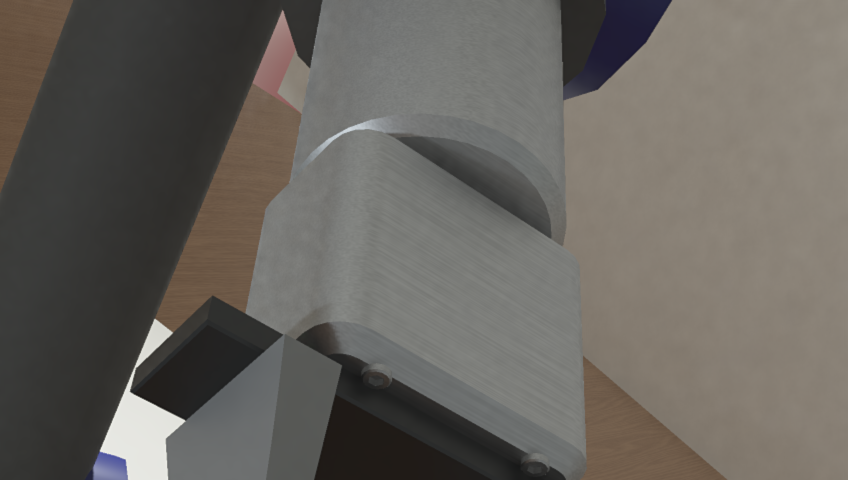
Nearer to camera: the spot at pixel (601, 459), or the spot at pixel (203, 39)? Return JSON.
Answer:
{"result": "spot at pixel (203, 39)"}
How far into the scene is the spot at pixel (842, 173), counting from the camera in meters? A rough figure will do. Return JSON.
Answer:
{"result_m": 3.7}
Depth order question: does the spot at pixel (93, 263) come after the spot at pixel (376, 475) going away from the camera? Return JSON.
Answer:
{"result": true}
What's the spatial distance between the spot at pixel (376, 475) and the spot at pixel (273, 179) in meters? A rough figure will do. Return JSON.
Answer:
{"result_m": 4.4}
